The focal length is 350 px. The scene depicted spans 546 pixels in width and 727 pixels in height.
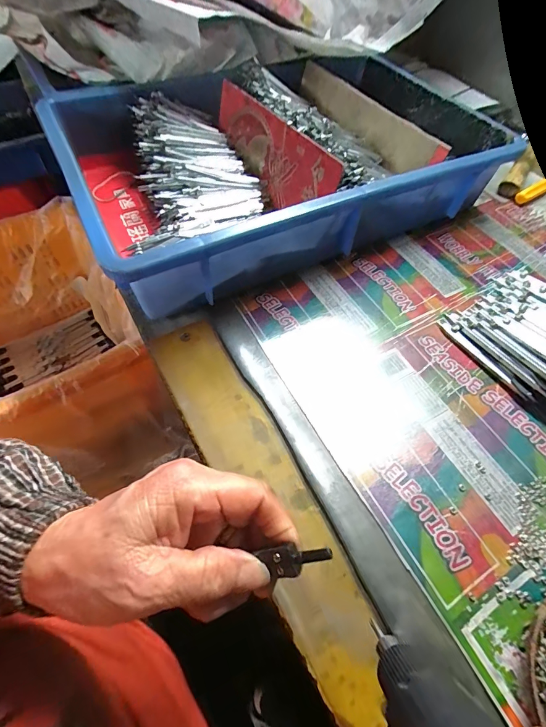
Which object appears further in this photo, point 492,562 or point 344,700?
point 492,562

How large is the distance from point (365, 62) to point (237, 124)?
22.3 centimetres

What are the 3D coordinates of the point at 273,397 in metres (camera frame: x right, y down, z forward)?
(0.000, 0.026, 0.272)

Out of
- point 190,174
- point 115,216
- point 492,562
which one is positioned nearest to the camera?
point 492,562

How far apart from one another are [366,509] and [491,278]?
0.28 metres

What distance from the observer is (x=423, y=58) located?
1.851 feet

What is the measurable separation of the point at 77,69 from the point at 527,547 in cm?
59.9

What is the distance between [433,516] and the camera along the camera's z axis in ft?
0.76

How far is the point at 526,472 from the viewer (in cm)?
25.2

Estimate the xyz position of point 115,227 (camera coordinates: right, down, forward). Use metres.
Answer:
(-0.195, -0.168, 0.431)

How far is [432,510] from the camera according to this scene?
9.24 inches

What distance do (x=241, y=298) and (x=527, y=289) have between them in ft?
0.90

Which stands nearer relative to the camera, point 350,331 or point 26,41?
point 350,331

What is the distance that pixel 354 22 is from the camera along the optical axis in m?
0.41

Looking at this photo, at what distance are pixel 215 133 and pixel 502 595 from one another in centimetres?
50.4

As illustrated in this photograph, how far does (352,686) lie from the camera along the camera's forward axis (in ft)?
0.61

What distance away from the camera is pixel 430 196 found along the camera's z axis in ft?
1.16

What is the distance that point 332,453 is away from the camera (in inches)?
9.88

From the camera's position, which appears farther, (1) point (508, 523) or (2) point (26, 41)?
(2) point (26, 41)

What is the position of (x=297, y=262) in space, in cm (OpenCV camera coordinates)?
(2.4, -9.8, 33.9)

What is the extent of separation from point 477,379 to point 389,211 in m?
0.17

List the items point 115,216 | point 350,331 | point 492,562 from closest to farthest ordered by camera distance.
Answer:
point 492,562, point 350,331, point 115,216

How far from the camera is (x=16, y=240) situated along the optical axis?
1.867ft
